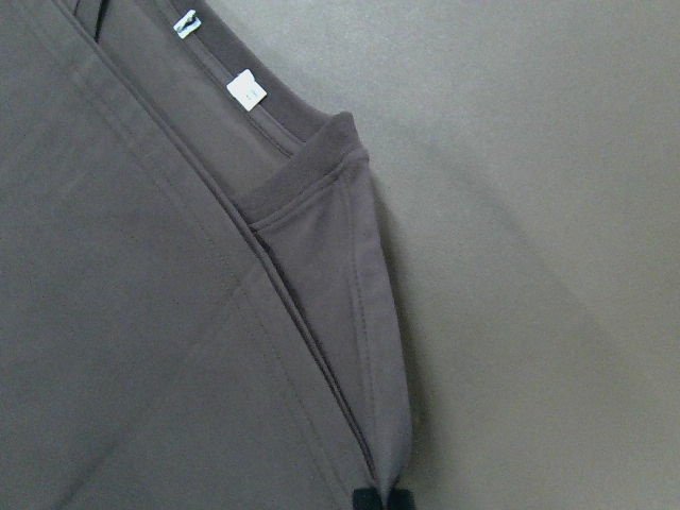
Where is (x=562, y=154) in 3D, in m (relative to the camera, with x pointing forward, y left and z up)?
(0.206, -0.093, 0.041)

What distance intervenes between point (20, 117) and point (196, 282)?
140mm

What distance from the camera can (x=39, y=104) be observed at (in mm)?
264

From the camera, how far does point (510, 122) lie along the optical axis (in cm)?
21.2

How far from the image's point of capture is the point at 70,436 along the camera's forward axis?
24.0 cm

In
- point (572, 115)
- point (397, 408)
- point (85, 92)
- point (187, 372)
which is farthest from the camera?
point (85, 92)

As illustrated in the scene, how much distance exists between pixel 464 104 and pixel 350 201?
2.61 inches

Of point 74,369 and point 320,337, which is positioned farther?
point 74,369

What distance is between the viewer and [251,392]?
217 mm

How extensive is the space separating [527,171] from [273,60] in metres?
0.13

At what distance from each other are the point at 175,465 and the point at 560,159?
8.53 inches

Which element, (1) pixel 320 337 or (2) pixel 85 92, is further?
(2) pixel 85 92

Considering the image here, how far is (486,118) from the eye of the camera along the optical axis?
21.4cm

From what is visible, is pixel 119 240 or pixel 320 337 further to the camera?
pixel 119 240

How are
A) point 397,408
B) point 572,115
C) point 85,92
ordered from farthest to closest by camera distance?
point 85,92 → point 572,115 → point 397,408

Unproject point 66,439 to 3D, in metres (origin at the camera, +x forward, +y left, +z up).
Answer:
(0.240, 0.135, -0.091)

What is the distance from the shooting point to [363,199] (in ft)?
0.70

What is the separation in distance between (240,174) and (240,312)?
66 mm

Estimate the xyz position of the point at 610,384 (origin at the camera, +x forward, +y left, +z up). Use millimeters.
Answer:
(194, -106, -52)

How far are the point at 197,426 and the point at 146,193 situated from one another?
115 millimetres

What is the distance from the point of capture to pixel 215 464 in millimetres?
219

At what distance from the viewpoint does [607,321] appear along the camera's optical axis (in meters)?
0.20

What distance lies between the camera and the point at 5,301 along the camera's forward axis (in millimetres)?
257
